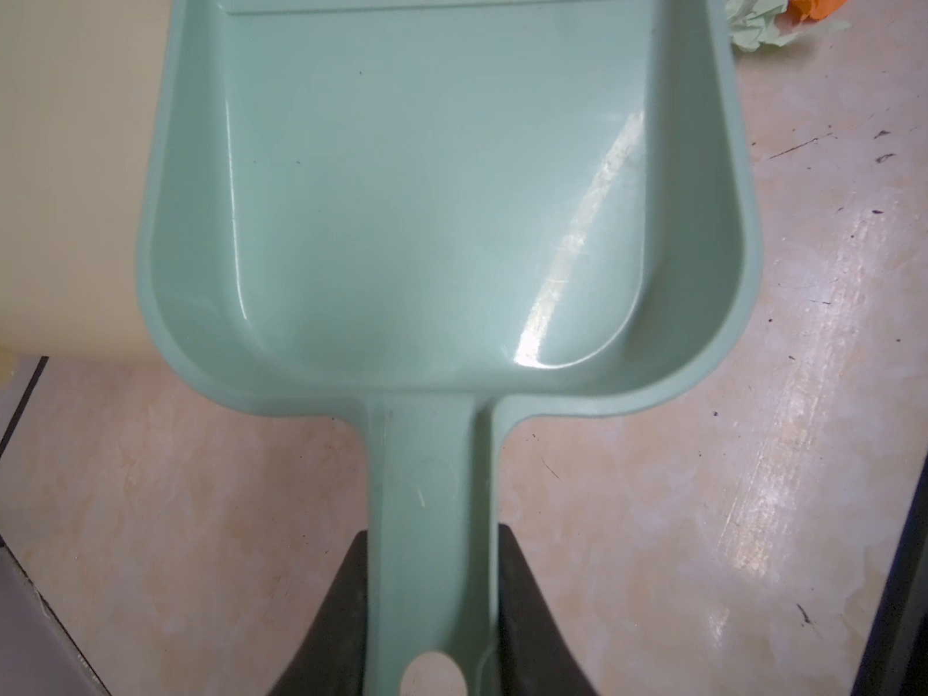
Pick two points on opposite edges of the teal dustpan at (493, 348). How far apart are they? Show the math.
Actual size: about 11.7 cm
Endpoints: (159, 348), (729, 348)
Size in the image = 729 - 159 = 570 px
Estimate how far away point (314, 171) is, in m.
0.116
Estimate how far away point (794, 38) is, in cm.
24.8
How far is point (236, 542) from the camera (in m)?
0.316
